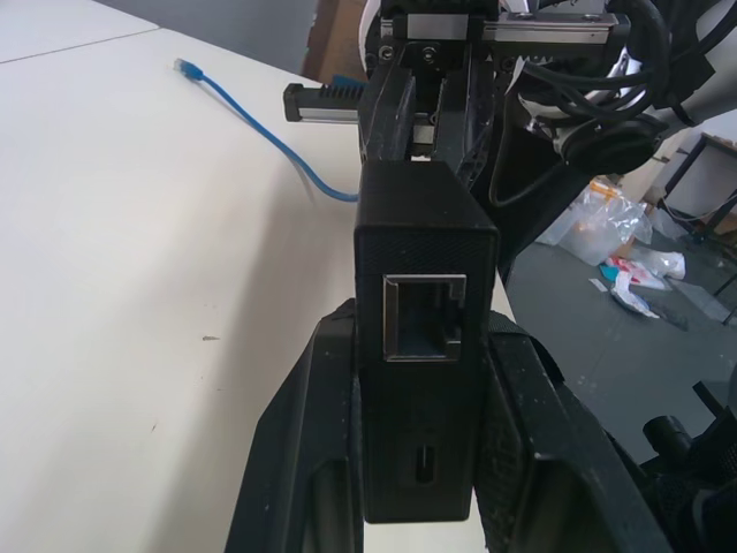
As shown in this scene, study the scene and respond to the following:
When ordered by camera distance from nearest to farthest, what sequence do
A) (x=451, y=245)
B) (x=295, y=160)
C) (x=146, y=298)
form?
(x=451, y=245) → (x=146, y=298) → (x=295, y=160)

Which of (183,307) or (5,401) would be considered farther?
(183,307)

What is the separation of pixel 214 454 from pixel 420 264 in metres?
0.123

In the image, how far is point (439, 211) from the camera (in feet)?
0.240

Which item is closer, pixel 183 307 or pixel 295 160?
pixel 183 307

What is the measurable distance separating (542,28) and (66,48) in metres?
0.432

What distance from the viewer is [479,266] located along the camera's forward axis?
0.068 metres

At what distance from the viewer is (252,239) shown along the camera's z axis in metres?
0.265

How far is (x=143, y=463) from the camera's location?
144 millimetres

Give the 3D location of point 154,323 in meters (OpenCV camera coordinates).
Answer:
(-0.091, 0.019, 0.192)

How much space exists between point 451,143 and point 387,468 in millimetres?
82

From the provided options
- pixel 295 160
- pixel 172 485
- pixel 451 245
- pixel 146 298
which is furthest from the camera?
pixel 295 160

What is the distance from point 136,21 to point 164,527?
0.607 meters

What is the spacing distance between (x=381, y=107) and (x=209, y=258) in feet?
0.476

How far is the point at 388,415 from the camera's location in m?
0.075

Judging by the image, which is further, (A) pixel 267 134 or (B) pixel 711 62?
(A) pixel 267 134

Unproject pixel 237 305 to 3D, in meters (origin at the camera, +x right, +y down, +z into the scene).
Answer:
(-0.062, 0.013, 0.217)

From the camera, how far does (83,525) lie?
125 mm

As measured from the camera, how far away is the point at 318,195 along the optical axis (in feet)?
1.106

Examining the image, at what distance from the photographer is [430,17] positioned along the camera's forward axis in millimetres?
146

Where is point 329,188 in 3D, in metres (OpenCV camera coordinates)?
(-0.030, -0.069, 0.350)

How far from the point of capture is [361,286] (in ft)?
0.228

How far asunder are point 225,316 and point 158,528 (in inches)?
3.77
